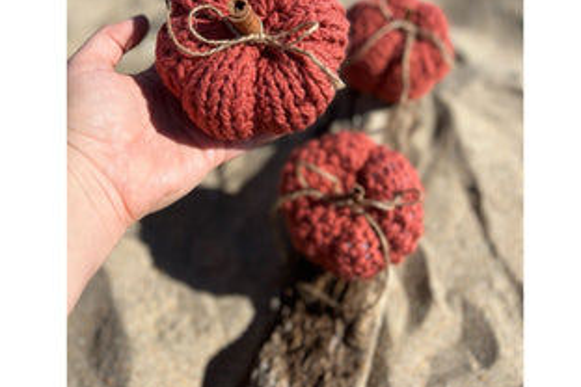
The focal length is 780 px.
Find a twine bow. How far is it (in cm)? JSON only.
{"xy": [250, 40], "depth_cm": 44.6}
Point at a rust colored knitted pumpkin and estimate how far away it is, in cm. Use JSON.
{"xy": [252, 43], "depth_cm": 45.5}
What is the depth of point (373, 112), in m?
0.671
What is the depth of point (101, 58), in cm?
51.9
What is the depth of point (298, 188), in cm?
53.1
